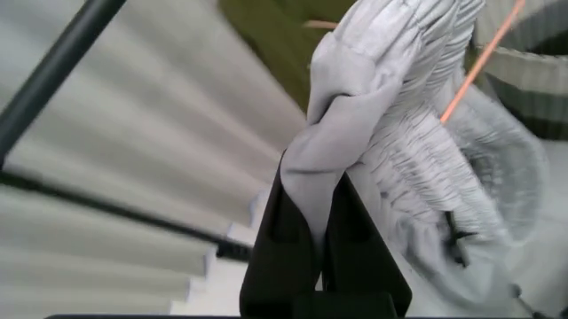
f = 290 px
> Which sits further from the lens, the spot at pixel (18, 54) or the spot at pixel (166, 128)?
the spot at pixel (166, 128)
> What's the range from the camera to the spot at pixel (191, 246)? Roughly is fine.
roughly 1.49 m
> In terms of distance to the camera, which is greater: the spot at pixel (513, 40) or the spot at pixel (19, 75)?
the spot at pixel (513, 40)
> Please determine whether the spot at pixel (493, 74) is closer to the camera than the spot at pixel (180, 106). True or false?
true
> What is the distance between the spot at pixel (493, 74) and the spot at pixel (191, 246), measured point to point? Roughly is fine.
roughly 1.45 m
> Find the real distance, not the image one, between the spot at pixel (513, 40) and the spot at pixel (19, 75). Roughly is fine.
roughly 1.46 m
